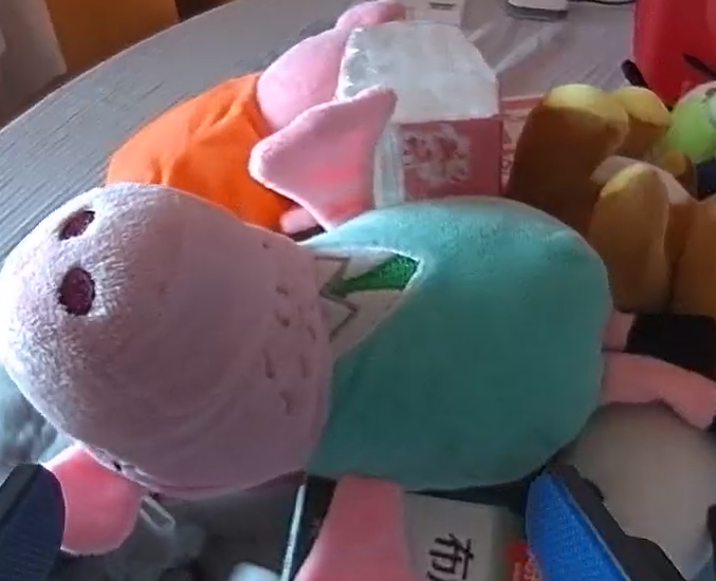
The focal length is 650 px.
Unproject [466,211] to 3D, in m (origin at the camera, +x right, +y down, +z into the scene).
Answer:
(0.029, -0.021, 0.171)

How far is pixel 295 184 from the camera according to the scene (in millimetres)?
189

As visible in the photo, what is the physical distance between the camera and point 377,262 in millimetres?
163

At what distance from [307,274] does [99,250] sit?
54 mm

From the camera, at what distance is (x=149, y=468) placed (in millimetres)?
128

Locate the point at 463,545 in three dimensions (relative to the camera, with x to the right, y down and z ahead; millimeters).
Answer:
(34, 79, 191)

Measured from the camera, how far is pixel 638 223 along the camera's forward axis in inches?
7.55

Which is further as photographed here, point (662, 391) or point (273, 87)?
point (273, 87)

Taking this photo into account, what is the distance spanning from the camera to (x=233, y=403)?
0.127 meters

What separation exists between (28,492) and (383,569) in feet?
0.346

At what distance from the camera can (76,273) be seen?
106 millimetres

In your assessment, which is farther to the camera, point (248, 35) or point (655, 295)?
point (248, 35)

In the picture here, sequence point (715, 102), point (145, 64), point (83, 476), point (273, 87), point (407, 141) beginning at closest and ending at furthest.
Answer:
point (83, 476), point (407, 141), point (715, 102), point (273, 87), point (145, 64)

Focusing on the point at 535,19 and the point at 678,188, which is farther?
the point at 535,19

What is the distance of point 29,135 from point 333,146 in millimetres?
417

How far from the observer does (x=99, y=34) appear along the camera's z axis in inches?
33.17

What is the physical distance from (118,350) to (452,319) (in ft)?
0.276

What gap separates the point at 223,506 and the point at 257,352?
0.419ft

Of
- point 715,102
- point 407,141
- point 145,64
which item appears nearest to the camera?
point 407,141

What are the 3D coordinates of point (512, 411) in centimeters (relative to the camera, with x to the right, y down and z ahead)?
(4.1, 3.2, 16.8)

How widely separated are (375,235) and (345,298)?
0.020m

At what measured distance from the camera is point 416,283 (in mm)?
161

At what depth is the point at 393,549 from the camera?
17.3 centimetres
